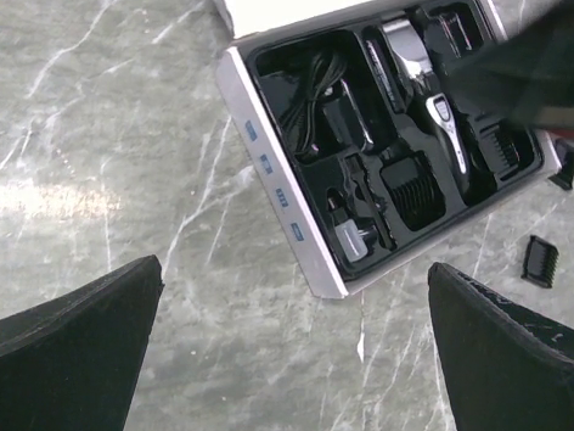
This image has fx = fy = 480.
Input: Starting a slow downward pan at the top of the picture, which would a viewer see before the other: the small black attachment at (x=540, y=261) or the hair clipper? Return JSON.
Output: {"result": "the hair clipper"}
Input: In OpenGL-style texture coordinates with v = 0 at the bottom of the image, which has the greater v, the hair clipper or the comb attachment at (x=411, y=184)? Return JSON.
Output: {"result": "the hair clipper"}
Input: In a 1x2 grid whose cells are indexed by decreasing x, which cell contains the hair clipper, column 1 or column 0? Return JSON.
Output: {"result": "column 0"}
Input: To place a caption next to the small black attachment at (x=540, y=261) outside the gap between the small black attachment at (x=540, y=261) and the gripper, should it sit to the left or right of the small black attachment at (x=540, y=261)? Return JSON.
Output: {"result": "right"}
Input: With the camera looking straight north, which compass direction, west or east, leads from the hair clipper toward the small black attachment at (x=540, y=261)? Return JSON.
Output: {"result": "east"}
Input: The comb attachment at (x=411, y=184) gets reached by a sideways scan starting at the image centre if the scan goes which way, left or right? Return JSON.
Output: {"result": "right"}
